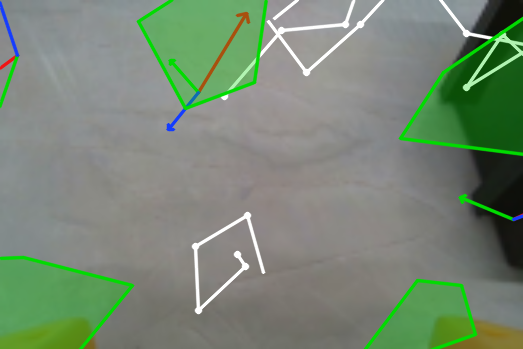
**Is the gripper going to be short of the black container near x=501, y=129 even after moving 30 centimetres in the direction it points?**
No

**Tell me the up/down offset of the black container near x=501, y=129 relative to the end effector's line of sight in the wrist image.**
Up by 3.3 centimetres

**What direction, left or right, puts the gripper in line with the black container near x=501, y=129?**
Right

